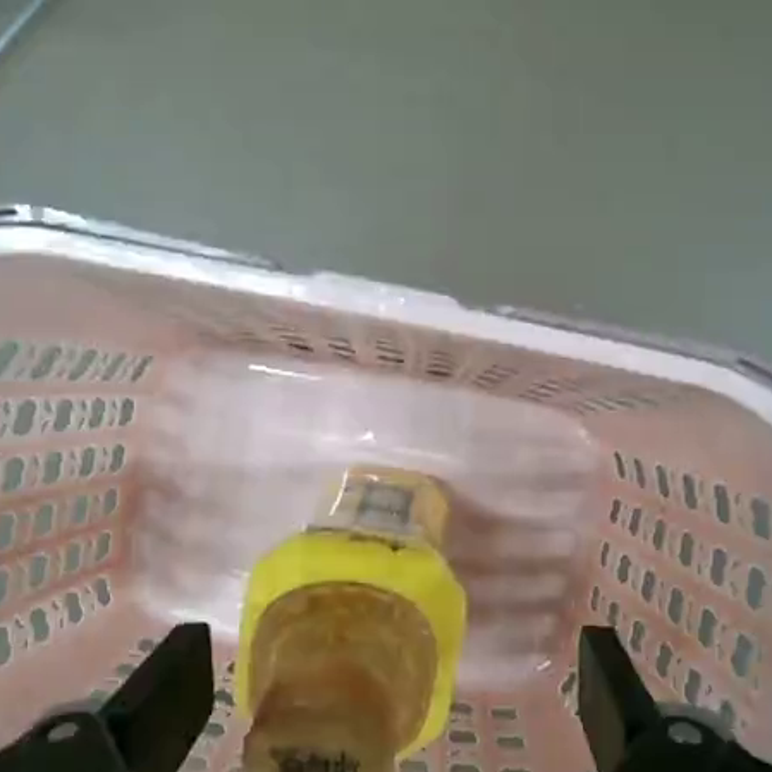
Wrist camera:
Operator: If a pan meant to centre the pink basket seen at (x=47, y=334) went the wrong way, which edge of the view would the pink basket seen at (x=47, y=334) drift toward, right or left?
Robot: left
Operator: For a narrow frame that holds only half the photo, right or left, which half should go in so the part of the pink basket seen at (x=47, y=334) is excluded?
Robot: right
